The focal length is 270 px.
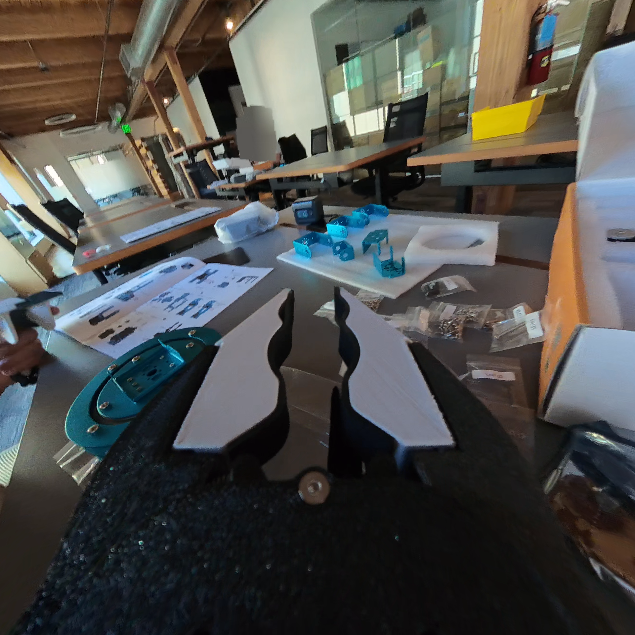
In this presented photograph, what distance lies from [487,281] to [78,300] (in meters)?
0.860

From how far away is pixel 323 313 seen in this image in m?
0.361

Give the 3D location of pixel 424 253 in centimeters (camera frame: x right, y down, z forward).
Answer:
(15.9, -9.5, 39.6)

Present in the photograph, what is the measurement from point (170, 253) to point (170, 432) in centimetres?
128.4

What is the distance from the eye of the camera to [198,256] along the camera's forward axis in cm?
71.4

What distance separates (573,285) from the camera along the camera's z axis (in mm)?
171

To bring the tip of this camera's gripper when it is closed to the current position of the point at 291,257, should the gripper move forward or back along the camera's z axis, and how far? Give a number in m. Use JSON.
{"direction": "forward", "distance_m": 0.393}

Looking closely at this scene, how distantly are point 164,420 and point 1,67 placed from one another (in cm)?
736.6

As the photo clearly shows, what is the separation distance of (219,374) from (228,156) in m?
4.303

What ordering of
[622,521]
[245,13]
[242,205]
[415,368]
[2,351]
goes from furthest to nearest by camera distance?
[245,13] > [242,205] > [2,351] > [622,521] > [415,368]

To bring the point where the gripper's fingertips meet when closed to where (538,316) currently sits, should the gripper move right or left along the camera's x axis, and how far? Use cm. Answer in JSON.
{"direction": "right", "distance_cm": 19.5}

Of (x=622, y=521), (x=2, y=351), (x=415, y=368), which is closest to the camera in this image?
(x=415, y=368)

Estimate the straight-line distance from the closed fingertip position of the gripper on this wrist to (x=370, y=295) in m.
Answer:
0.233

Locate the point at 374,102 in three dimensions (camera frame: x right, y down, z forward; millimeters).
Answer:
(903, -3398, 4215)

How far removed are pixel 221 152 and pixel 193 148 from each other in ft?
1.402

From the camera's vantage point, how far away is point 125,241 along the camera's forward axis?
1.136 meters

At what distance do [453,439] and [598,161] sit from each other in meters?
0.453

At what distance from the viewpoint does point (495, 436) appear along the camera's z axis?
0.211 feet

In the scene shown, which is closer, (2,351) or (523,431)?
(523,431)

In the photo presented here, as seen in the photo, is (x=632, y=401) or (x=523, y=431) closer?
(x=632, y=401)

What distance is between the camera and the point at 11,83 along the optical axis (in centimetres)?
469.0

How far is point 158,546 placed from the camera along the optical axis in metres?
0.044

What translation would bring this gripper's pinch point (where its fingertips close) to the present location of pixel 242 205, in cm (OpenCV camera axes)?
(-34.8, -50.3, 108.4)

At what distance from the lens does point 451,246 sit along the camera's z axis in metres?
0.427

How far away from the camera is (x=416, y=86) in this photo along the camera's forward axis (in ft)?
11.994

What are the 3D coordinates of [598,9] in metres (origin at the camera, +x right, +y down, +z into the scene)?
(2.698, -2.961, 2.561)

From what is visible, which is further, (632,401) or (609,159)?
(609,159)
